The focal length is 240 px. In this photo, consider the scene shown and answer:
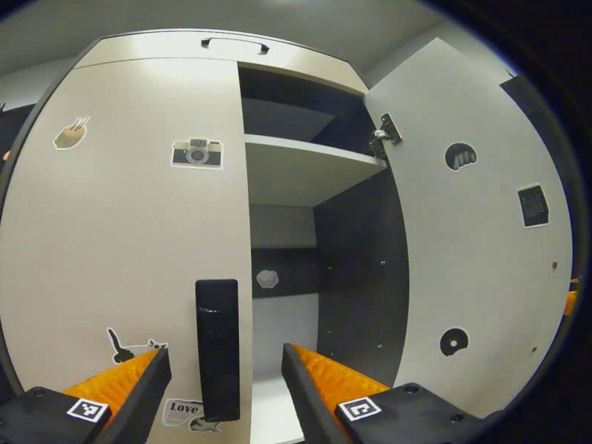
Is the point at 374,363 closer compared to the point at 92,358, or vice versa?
the point at 92,358

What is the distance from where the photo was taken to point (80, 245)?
0.443 feet

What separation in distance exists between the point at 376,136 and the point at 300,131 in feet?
0.74

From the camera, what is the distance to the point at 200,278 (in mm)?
176

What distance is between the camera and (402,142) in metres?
0.33

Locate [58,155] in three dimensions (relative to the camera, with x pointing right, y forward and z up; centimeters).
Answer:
(-22.3, 13.9, 8.6)

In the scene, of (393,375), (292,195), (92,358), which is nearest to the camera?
(92,358)

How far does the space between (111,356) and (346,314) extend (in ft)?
1.44

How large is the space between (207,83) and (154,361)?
330 millimetres

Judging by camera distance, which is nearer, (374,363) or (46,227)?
(46,227)

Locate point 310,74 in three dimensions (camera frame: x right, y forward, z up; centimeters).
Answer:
(4.9, 34.0, 28.3)

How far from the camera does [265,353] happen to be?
494 millimetres

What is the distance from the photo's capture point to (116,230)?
15.4cm

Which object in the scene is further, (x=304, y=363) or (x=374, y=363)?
(x=374, y=363)

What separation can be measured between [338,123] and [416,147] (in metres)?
0.21

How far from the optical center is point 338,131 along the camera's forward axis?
485 mm

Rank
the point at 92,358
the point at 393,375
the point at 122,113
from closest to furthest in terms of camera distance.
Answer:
the point at 92,358
the point at 122,113
the point at 393,375

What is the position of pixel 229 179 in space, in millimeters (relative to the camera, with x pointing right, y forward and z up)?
(-60, 213, 46)

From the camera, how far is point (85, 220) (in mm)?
142

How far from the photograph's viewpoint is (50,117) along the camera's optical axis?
138 mm

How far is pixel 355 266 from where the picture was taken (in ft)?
1.50

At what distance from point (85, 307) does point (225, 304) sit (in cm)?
12.2

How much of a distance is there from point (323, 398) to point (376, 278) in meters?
0.34
